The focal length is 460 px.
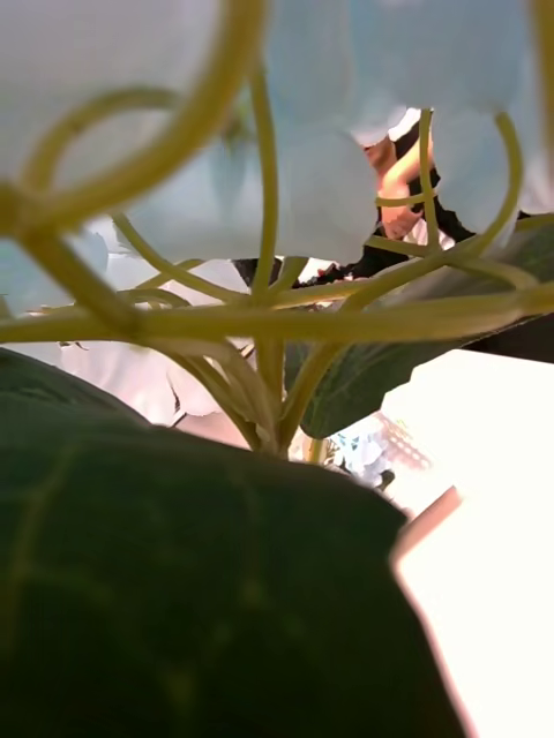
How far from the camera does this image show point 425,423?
0.699m

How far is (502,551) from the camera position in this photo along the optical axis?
428 mm

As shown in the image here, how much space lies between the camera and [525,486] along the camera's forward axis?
0.470 meters

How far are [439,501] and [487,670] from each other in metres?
0.208

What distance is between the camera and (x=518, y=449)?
1.698 ft

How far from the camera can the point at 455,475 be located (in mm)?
559

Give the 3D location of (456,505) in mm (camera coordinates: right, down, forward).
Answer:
(212, 155, 516)

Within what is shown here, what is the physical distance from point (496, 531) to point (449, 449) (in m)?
0.167

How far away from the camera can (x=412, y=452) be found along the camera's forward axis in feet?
2.113

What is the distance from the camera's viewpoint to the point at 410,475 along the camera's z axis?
606 mm

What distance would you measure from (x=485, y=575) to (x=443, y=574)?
4.6cm

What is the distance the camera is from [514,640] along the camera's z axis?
358 millimetres

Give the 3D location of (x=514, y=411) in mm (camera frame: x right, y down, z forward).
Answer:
(310, 52, 576)

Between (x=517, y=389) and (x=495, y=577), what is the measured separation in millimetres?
283

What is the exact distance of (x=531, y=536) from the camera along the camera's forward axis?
419 millimetres

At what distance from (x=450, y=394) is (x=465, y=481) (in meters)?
0.204

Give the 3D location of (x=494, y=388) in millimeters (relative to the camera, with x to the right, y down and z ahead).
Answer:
(319, 25, 645)
